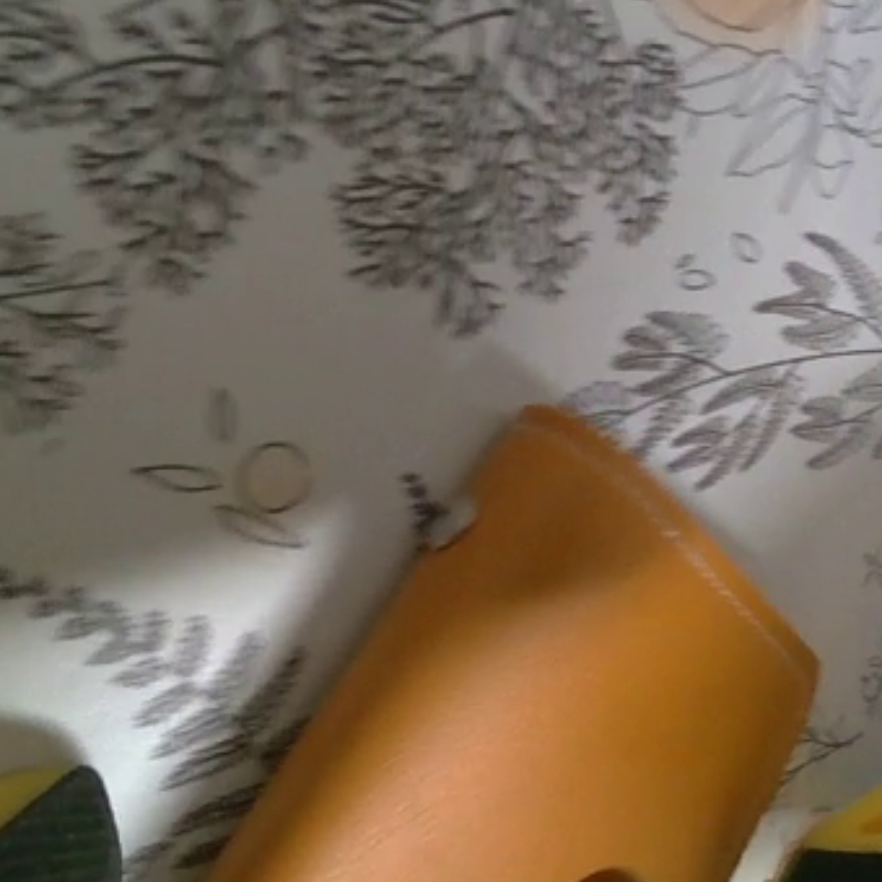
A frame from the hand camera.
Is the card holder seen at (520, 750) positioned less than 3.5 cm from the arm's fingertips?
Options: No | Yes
Yes
